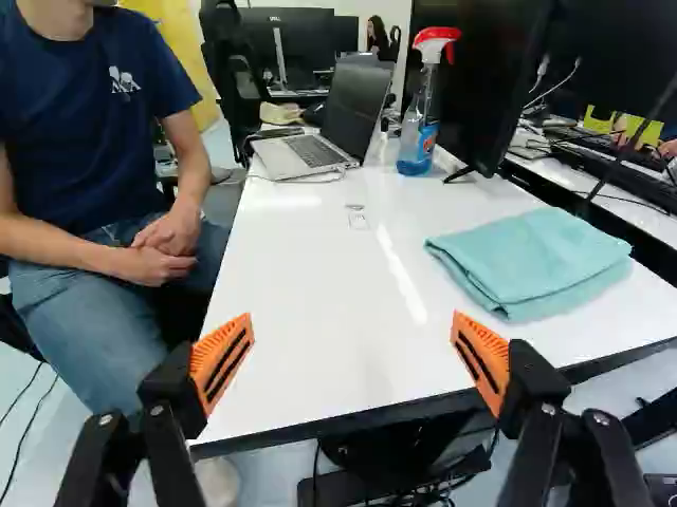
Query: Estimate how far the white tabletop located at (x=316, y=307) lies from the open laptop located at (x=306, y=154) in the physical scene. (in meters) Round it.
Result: 0.52 m
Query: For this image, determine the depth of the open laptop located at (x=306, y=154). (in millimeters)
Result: 680 mm
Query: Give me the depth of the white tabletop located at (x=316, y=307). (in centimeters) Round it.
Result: 29 cm
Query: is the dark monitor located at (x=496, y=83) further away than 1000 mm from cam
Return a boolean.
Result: false
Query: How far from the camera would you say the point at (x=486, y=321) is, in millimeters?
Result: 277 mm
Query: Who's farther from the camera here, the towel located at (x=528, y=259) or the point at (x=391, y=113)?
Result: the point at (x=391, y=113)
